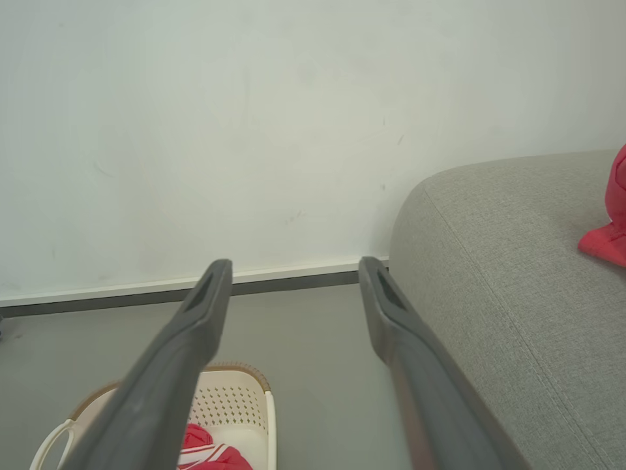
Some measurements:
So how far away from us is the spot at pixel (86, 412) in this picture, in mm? About 443 mm.
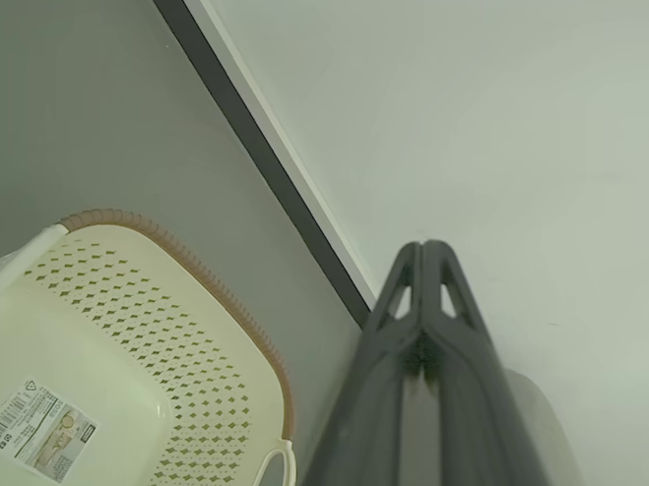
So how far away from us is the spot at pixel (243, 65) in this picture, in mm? About 642 mm.
